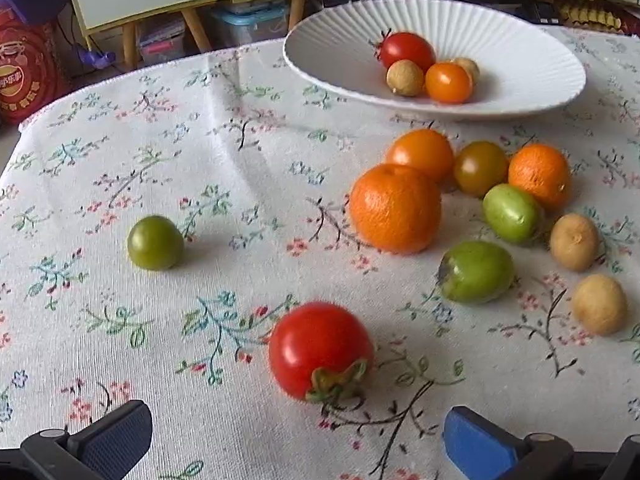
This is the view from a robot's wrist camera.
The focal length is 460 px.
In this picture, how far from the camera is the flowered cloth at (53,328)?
About 20.2 centimetres

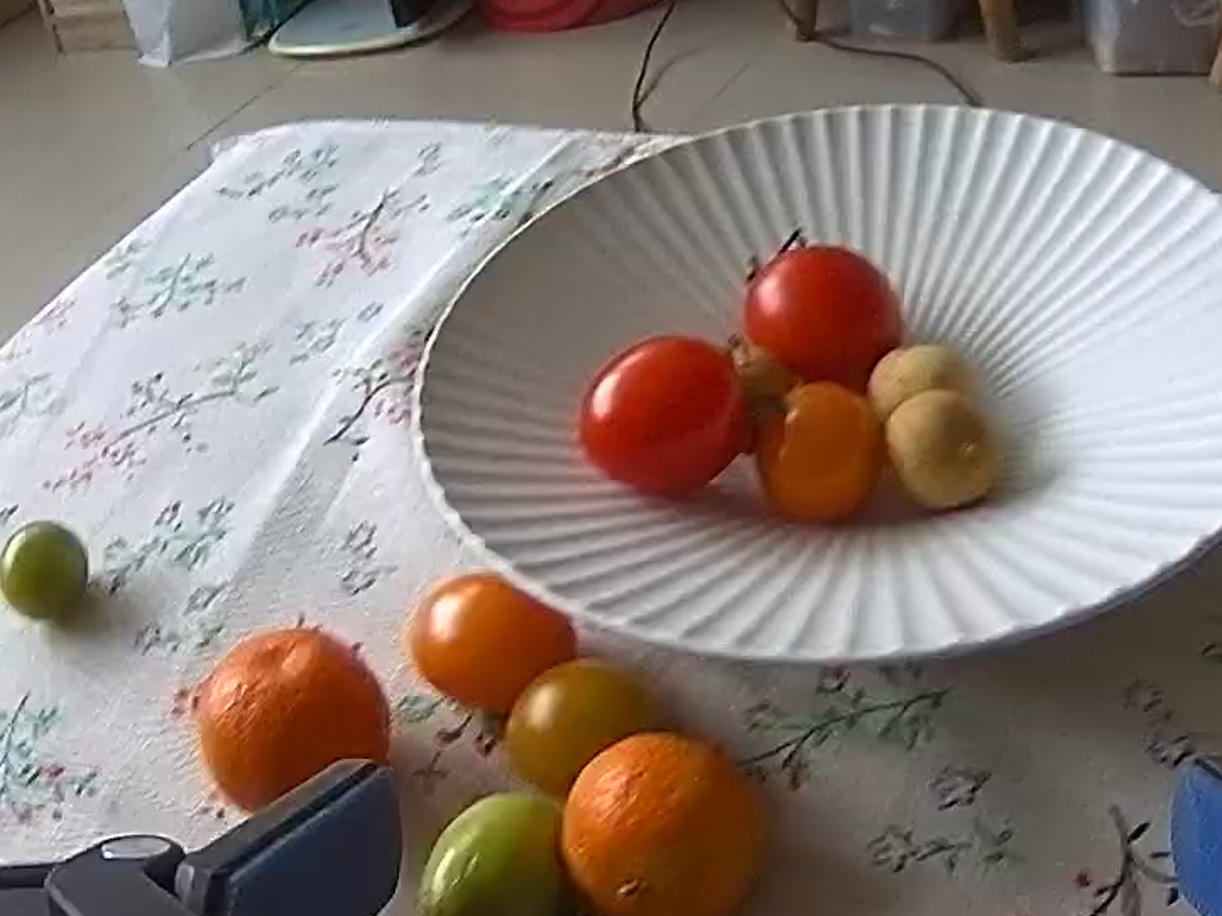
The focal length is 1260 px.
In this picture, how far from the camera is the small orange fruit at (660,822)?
About 21.5 centimetres

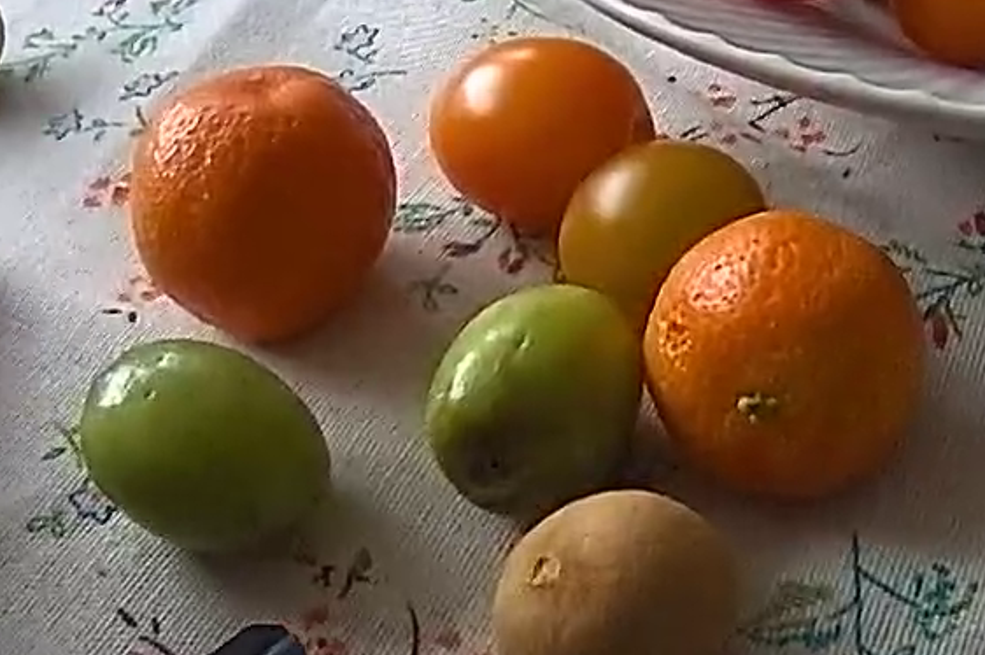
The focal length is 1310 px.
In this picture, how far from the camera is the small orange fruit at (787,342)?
About 16.1 centimetres

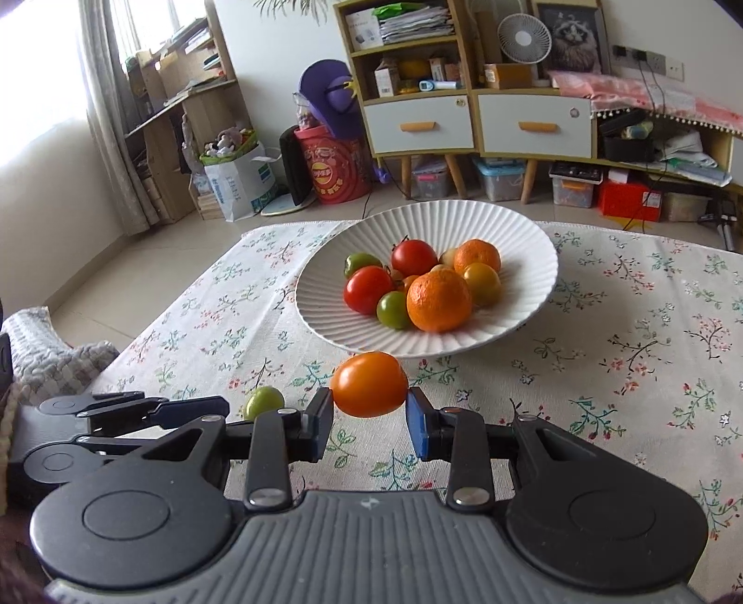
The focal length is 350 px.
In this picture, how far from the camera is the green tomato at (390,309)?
About 23.7 centimetres

